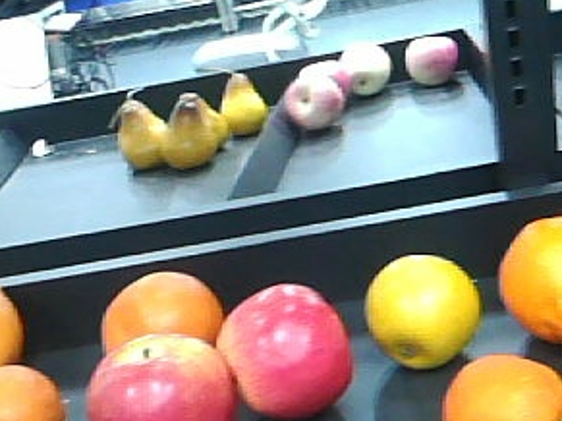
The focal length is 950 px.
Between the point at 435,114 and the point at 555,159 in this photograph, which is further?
the point at 435,114

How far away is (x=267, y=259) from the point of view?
0.844m

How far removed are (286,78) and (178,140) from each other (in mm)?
338

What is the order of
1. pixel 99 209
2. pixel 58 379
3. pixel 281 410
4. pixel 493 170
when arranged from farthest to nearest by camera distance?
pixel 99 209 → pixel 493 170 → pixel 58 379 → pixel 281 410

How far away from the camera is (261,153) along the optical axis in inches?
49.00

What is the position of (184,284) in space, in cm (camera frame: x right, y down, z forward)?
(-7.5, 5.8, 74.9)

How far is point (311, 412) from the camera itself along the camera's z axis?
650 millimetres

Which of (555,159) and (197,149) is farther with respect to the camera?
(197,149)

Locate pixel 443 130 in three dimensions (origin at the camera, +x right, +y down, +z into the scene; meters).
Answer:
(0.222, -0.110, 1.310)

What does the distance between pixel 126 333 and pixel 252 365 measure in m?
0.134

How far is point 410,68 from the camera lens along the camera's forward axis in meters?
1.542

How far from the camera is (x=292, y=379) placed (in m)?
0.627

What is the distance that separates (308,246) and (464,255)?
0.455 feet

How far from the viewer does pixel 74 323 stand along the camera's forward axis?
2.858 feet

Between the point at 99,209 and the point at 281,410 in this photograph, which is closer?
the point at 281,410

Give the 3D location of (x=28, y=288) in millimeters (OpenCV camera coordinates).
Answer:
(-223, 70, 861)

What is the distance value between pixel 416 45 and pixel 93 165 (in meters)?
0.540

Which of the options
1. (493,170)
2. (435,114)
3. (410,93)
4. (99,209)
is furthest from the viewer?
(410,93)

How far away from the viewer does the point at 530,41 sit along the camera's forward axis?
80.4 cm

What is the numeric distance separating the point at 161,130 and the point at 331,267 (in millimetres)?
617

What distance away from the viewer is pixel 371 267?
2.764 feet

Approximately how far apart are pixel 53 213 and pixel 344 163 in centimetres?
39.2

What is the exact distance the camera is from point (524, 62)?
80.8 cm
